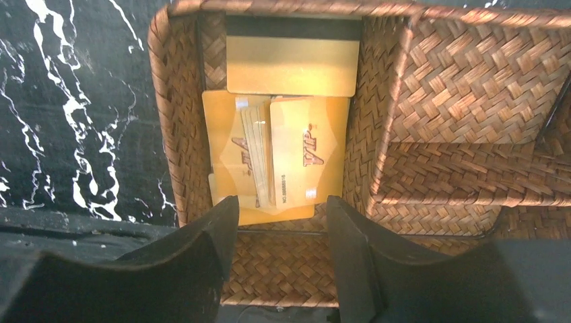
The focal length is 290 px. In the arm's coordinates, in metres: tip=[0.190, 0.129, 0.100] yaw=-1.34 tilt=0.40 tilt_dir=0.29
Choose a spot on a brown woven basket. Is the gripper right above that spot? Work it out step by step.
Brown woven basket: at (465, 87)
Where the gripper would land: (276, 147)
Error right in the image ≈ 0.136 m
Error up in the image ≈ 0.037 m
Image right, in the arm's axes = (cos(yaw), sin(yaw)) = (cos(-1.34), sin(-1.34)) = (0.229, -0.973)
Image up, in the arm's axes = (-sin(yaw), cos(yaw)) = (0.973, 0.229)
Move = error right * image right + error up * image up = 0.136 * (0.229, -0.973) + 0.037 * (0.973, 0.229) = (0.067, -0.124) m
New position = tip + move = (0.190, 0.129) + (0.067, -0.124) = (0.257, 0.005) m
Distance to move = sqrt(0.067^2 + (-0.124)^2) = 0.141 m
Lined up (within 0.02 m)? 0.141 >= 0.02, so no
